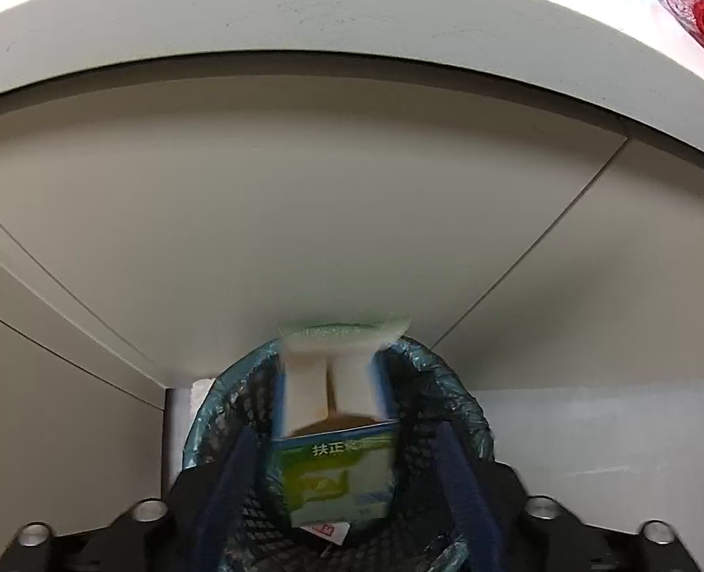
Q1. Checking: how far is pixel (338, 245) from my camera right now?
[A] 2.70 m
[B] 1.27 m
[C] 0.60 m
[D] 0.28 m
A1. D

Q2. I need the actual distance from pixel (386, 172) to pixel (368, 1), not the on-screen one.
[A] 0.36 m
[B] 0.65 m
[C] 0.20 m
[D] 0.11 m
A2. D

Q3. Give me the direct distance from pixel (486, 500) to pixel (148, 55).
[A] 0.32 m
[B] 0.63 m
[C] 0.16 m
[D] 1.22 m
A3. C

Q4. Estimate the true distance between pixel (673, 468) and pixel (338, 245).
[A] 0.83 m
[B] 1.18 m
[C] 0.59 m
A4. B

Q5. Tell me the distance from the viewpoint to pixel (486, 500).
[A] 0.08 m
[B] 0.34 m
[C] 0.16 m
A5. A

